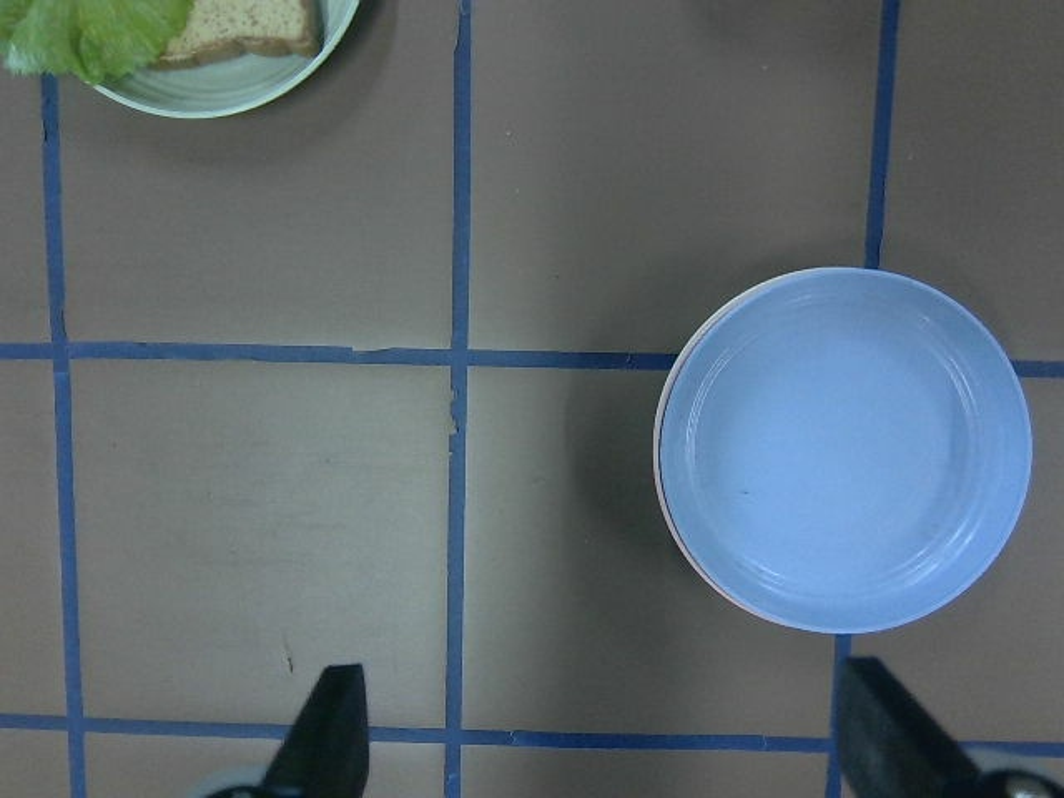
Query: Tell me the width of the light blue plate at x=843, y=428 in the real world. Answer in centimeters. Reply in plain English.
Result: Edge to edge, the light blue plate at x=843, y=428 spans 21.0 centimeters.
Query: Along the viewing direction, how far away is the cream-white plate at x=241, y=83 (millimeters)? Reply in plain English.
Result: The cream-white plate at x=241, y=83 has a depth from the camera of 438 millimeters.
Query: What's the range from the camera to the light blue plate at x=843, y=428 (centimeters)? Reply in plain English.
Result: Along the camera's viewing axis, the light blue plate at x=843, y=428 is 46.0 centimeters out.
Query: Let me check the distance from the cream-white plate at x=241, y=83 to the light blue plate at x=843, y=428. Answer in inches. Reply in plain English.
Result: In the real scene, the cream-white plate at x=241, y=83 and the light blue plate at x=843, y=428 are separated by 15.8 inches, point to point.
